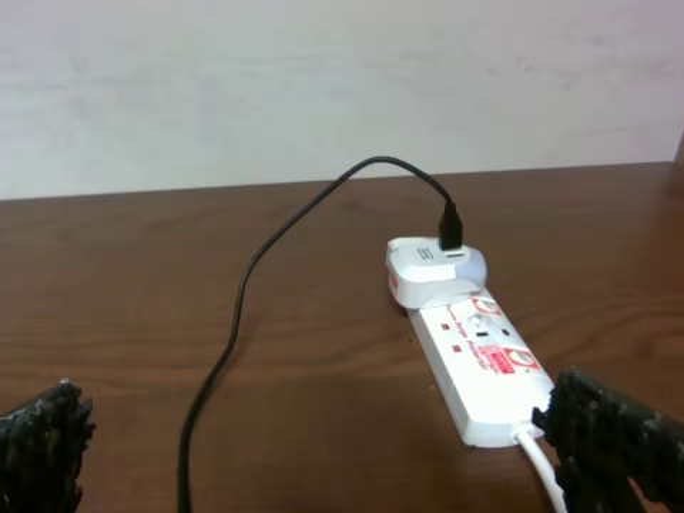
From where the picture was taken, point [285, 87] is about 55.7cm away.
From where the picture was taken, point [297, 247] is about 47.9cm away.
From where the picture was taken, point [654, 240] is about 49.7cm away.
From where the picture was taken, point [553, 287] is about 42.6cm away.
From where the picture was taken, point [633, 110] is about 63.9cm away.
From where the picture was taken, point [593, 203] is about 57.3cm away.
